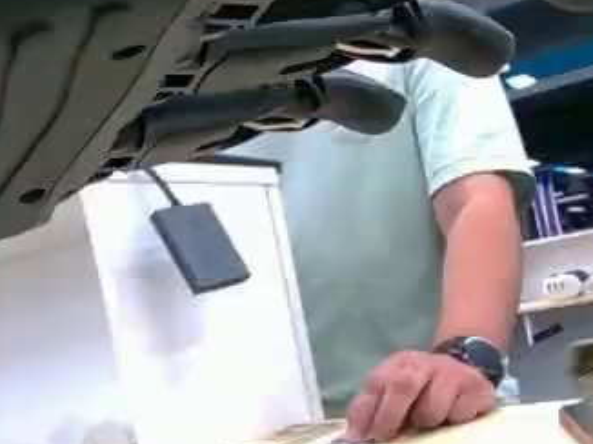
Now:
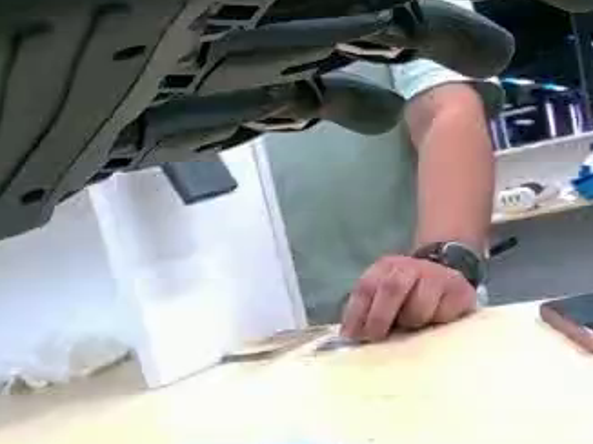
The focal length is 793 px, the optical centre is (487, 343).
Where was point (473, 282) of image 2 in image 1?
[495, 379]
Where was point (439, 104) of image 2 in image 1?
[468, 195]
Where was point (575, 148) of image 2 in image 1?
out of view
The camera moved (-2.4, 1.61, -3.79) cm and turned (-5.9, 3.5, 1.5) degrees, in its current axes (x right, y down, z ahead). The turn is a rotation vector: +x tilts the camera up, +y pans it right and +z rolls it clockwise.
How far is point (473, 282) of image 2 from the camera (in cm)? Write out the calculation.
In image 1: (495, 379)
Lens distortion: small
With the camera's turn undone = (495, 379) rotated by (5.9, -3.5, -1.5) degrees = (446, 298)
Disparity in x = 446 - 473 = -27 px
Pixels from centre = 446 - 487 = -41 px
Depth = (focal length × move right - pixels from centre × move ahead) / disparity = (793 × (-2.4) - (-41) × (-3.79)) / (-27) = (-1903.2 - 155.39) / (-27) = -2058.59 / (-27) = 76.2 cm
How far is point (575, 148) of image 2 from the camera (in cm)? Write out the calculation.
In image 1: out of view, so can't triangulate
Estimated depth ≈ 316.0 cm
